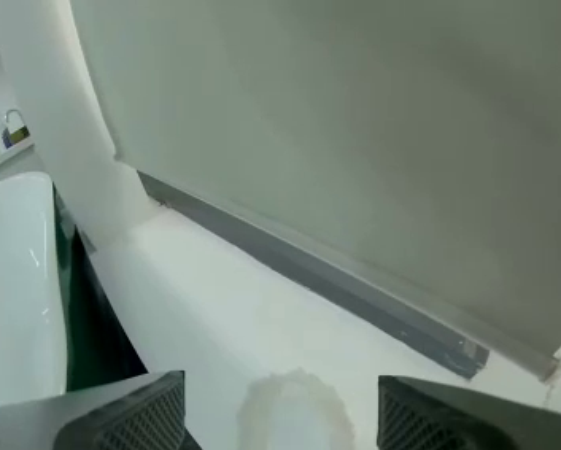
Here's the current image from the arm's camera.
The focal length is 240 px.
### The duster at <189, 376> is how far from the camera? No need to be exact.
not visible

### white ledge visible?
yep

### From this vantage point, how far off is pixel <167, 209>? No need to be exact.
about 62 centimetres

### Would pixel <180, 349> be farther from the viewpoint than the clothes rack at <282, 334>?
not in view

